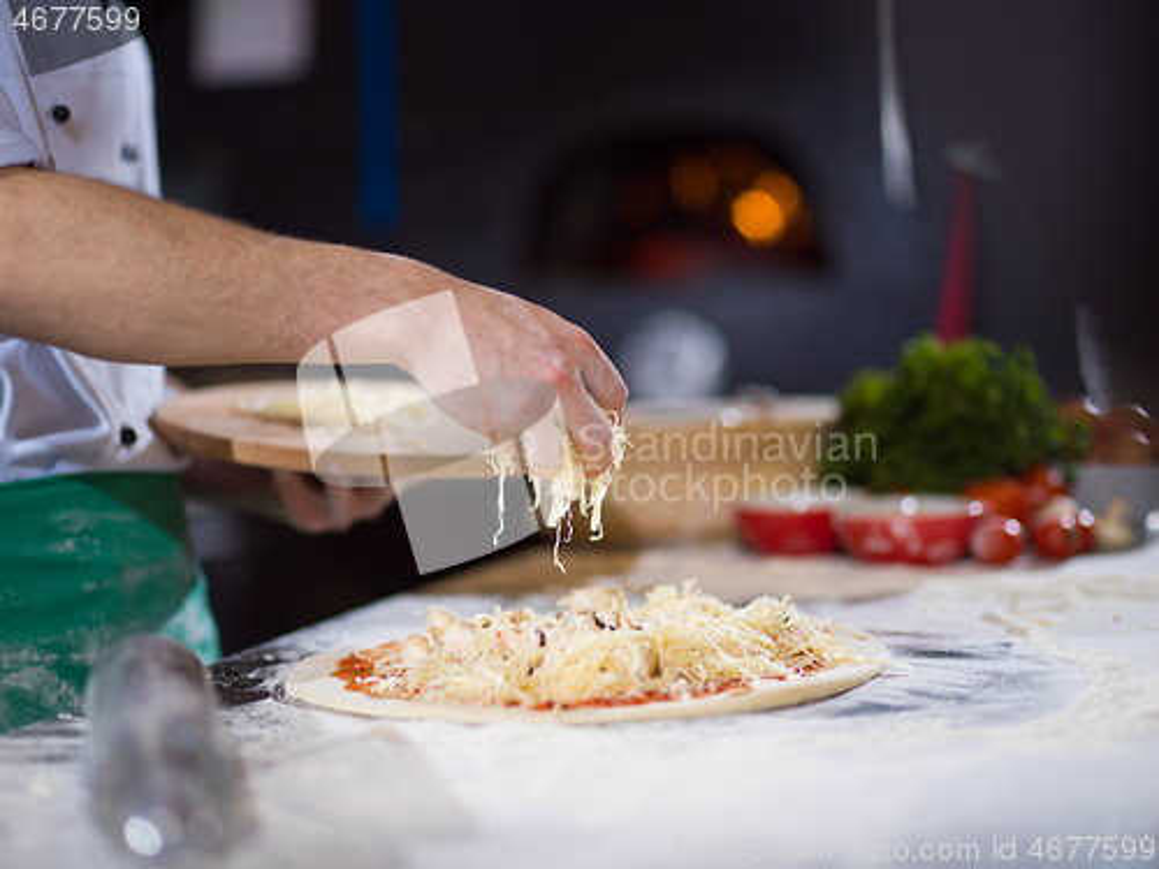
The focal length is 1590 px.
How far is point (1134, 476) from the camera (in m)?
1.420
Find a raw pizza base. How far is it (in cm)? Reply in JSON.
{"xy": [717, 703], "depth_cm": 85.6}
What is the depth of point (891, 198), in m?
2.414
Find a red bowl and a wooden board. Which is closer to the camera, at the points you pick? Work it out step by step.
Red bowl: pixel (907, 527), depth ≈ 130.6 cm
Wooden board: pixel (288, 439), depth ≈ 106.3 cm
Compare the depths: 106.3 < 130.6
Closer: wooden board
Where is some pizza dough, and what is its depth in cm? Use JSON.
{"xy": [596, 661], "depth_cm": 88.0}
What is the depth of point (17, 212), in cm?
84.8
